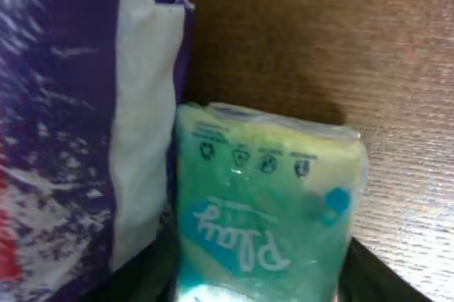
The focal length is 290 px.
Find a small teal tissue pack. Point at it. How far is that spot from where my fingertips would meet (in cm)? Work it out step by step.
Where the fingertips would meet: pixel (251, 247), depth ≈ 9.5 cm
Small teal tissue pack: pixel (269, 196), depth ≈ 7.2 cm
Ahead = object depth − fingertip depth = 7.2 − 9.5 = -2.3 cm
Right of the fingertips ≈ 0.4 cm
Down from the fingertips ≈ -2.1 cm
Straight-line distance = √(ahead² + right² + down²) = √((-2.3)² + 0.4² + (-2.1)²) = 3.1 cm
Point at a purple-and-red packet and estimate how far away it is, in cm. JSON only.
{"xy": [61, 117], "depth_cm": 5.1}
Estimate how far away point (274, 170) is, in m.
0.07
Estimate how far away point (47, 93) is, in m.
0.05
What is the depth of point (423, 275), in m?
0.10
